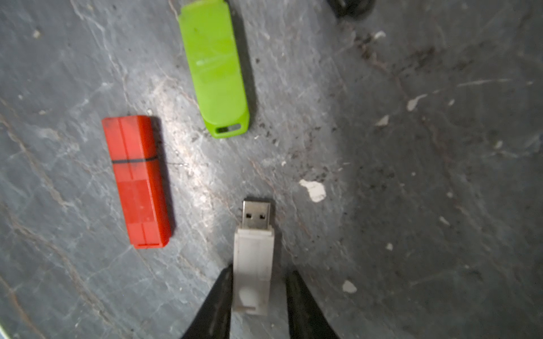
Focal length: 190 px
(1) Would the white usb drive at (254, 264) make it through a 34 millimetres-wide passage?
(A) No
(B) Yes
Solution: B
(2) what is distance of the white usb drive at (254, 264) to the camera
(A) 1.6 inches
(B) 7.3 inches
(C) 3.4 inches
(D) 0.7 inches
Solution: C
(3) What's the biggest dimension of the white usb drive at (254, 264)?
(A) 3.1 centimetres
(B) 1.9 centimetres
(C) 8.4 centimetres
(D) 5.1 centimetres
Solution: D
